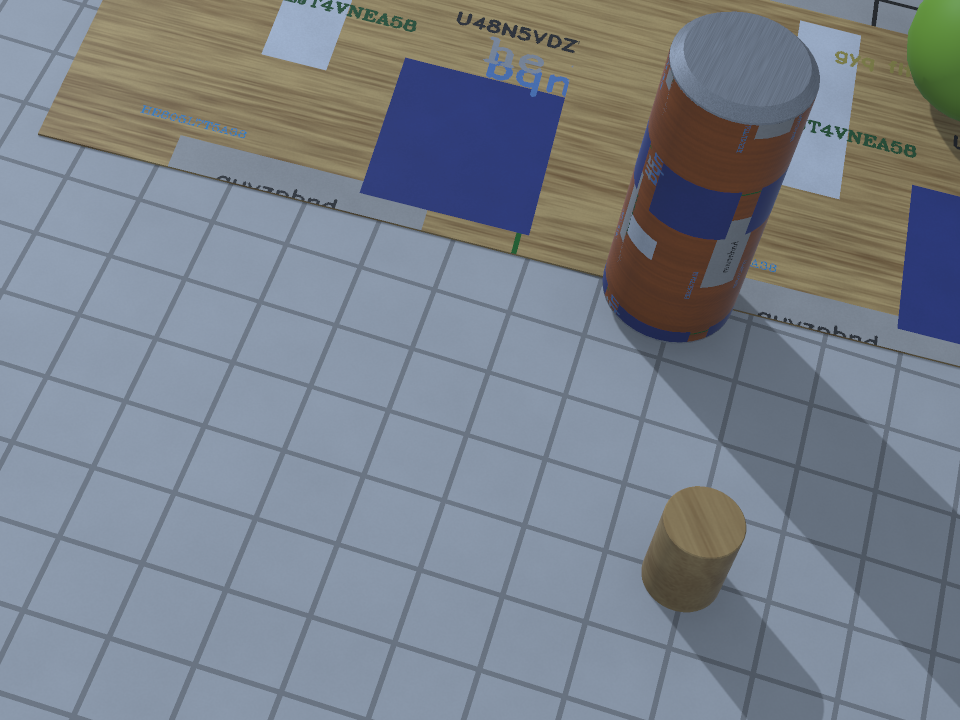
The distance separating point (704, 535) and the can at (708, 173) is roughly 12.6 centimeters.
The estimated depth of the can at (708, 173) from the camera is 67.8 centimeters.
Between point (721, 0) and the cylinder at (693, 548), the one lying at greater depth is point (721, 0).
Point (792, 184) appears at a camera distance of 82.0 centimeters.
